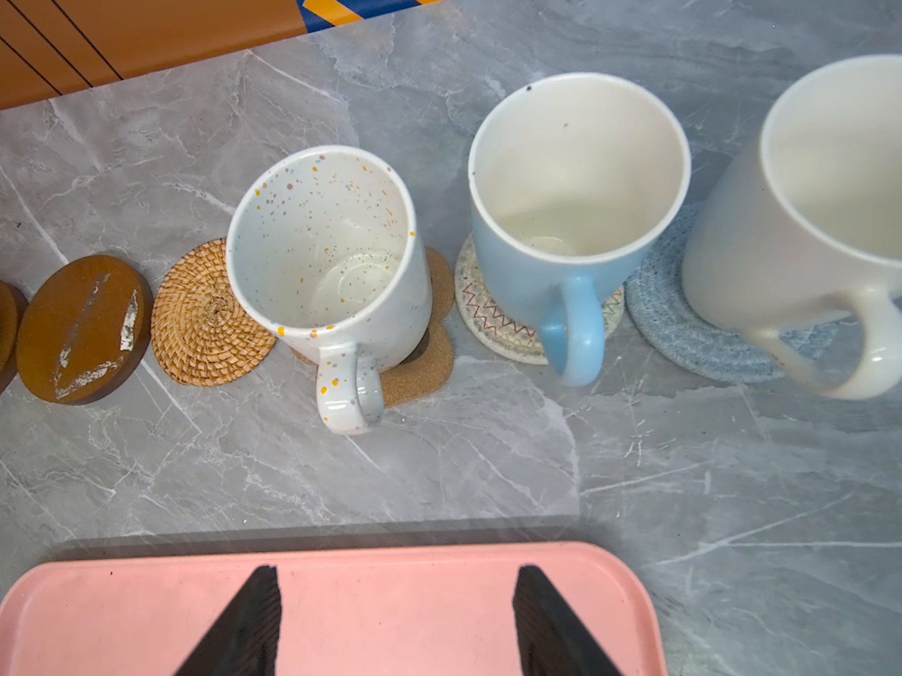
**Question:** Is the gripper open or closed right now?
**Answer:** Open

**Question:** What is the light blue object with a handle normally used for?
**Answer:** Holding drinks

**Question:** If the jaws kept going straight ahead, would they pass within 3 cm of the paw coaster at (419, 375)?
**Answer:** no

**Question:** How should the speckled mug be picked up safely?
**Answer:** Gently, keeping it upright

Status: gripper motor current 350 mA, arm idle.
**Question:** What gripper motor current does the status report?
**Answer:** 350 mA

